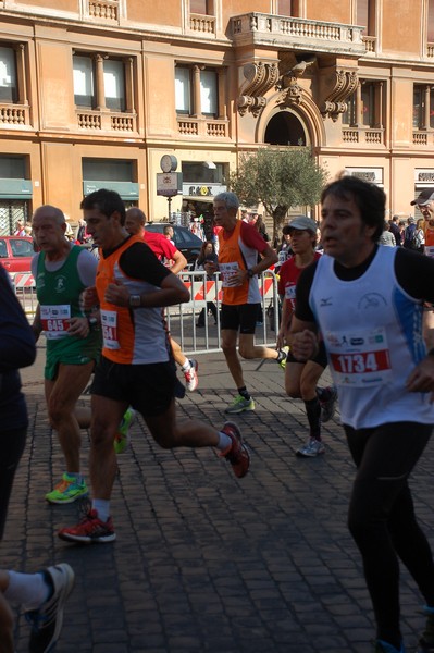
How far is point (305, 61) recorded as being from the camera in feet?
135

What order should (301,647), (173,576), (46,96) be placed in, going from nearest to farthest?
(301,647) < (173,576) < (46,96)

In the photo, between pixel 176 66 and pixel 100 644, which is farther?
pixel 176 66

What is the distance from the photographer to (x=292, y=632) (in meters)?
3.82

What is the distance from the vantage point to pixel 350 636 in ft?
12.4

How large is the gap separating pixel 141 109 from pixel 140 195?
3490mm

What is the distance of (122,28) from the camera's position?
116 ft

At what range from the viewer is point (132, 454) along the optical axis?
7242 mm

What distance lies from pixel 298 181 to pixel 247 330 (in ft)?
102

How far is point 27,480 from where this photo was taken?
648 cm

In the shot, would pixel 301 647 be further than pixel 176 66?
No

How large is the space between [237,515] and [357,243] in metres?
2.63

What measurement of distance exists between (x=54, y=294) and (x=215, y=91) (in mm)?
35637

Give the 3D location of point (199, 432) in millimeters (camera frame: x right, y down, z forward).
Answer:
(-107, 650, 5457)

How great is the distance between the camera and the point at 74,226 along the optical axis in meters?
34.5

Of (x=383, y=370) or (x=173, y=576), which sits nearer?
(x=383, y=370)

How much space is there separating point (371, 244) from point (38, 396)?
7215 mm

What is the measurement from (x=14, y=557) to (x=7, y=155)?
30.4 meters

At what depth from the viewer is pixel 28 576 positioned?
130 inches

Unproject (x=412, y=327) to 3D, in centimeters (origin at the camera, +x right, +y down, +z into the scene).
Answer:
(76, 0, 345)

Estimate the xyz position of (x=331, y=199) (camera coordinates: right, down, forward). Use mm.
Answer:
(441, -490, 3441)

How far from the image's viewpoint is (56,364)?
5734 millimetres

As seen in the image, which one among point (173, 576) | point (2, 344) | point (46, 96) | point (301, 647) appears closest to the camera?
point (2, 344)
